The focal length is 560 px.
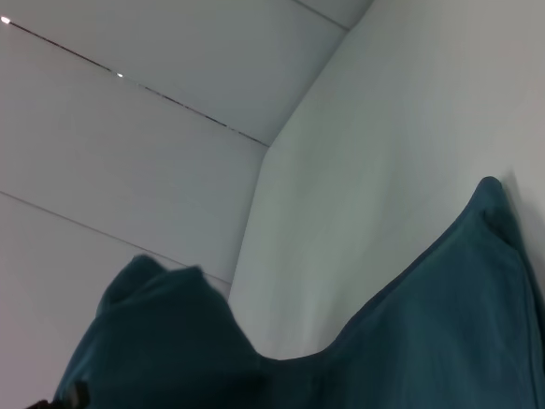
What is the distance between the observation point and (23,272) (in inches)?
39.18

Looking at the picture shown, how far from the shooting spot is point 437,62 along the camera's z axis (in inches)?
24.55

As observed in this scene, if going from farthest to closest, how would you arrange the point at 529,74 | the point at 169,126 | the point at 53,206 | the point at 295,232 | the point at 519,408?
1. the point at 169,126
2. the point at 53,206
3. the point at 295,232
4. the point at 529,74
5. the point at 519,408

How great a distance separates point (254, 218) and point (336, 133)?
0.358 metres

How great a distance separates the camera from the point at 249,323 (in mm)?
908

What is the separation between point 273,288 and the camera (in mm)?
858

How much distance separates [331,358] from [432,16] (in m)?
0.431

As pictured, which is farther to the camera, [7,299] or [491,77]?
[7,299]

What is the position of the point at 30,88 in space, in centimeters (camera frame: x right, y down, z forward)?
(-48.3, -23.1, 115.0)

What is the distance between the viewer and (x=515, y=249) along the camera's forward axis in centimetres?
37.4

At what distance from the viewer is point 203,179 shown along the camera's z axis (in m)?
1.230

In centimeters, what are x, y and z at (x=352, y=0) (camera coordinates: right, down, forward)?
(14.2, -36.0, 100.5)

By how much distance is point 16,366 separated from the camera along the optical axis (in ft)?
3.000

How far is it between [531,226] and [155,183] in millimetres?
908

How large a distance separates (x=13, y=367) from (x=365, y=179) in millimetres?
639

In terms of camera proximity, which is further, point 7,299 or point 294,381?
point 7,299

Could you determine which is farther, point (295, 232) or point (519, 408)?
point (295, 232)

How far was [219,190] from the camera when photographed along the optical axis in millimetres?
1235

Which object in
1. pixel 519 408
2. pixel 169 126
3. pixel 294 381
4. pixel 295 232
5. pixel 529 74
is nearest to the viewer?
pixel 519 408

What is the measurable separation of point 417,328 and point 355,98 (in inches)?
19.19

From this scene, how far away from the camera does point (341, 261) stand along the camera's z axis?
647mm

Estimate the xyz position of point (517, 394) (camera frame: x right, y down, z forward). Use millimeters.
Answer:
(139, 108, 322)

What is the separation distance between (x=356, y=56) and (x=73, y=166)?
584 mm
